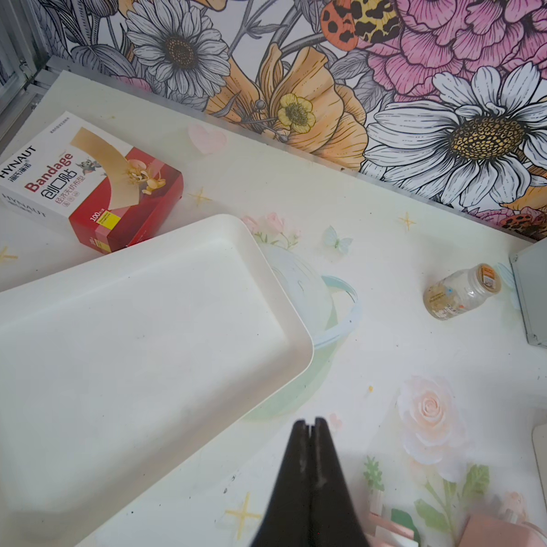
Q1. From the image, estimate how long the jar at [466, 287] really is. Answer in inches.
A1. 4.0 inches.

Q2. Distance between the white tray at [86, 374] and the jar at [466, 287] please
Answer in inches.
A2. 16.8 inches.

